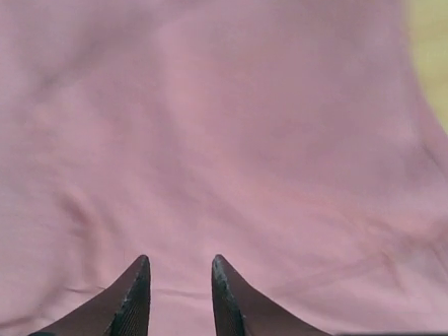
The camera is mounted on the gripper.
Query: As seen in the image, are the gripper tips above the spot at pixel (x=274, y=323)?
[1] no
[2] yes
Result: [2] yes
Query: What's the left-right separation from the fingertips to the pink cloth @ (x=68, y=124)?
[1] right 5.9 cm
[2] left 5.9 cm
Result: [2] left 5.9 cm
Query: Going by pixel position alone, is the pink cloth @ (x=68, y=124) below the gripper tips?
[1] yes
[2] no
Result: [2] no
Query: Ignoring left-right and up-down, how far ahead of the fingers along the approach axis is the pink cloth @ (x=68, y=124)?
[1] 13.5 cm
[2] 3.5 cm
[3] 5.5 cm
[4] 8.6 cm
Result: [4] 8.6 cm
